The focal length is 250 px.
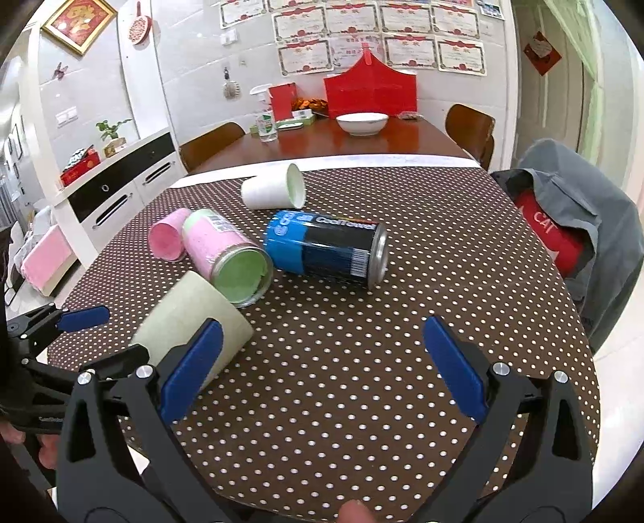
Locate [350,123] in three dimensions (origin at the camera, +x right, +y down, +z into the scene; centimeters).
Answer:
(8.5, -38.6, 69.2)

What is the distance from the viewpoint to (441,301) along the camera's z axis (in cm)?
22.2

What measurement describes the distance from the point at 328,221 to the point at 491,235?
22.9 cm

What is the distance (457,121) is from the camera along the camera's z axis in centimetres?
86.9

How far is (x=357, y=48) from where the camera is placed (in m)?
0.949

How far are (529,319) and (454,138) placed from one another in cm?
100.6

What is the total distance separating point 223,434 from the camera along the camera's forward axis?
14.5 centimetres

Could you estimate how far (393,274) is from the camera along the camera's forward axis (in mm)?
262

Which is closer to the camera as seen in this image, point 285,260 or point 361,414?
point 361,414

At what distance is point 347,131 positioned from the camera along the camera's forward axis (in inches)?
29.39

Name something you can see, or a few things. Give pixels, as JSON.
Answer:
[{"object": "draped chair", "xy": [580, 226]}]

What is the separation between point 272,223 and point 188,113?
5.143 feet

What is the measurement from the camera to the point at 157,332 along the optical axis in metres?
0.144

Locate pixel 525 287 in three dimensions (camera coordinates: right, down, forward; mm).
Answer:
(228, 44, 208)

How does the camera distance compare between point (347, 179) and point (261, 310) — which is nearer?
point (261, 310)

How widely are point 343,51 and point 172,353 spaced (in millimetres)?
1387

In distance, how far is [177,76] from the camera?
1095mm

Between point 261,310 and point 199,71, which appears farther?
point 199,71
